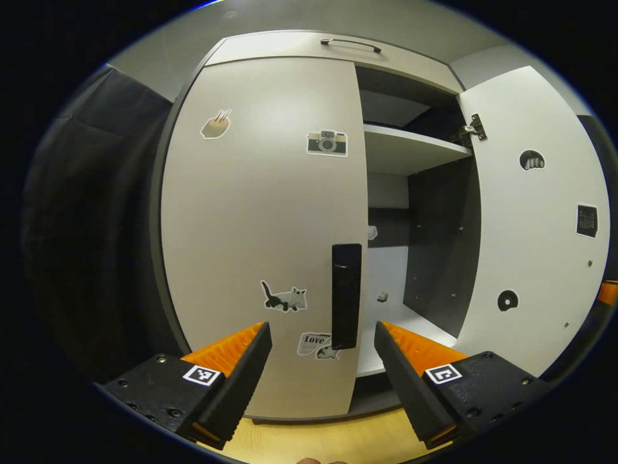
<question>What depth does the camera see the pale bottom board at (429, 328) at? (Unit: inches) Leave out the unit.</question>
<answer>14.9</answer>
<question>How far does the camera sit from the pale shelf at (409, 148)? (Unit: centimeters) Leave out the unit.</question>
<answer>31.4</answer>
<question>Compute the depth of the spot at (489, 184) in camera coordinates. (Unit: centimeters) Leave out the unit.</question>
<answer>24.1</answer>
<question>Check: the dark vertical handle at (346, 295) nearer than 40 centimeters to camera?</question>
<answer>Yes.</answer>
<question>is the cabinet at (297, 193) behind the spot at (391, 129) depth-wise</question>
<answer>No.</answer>
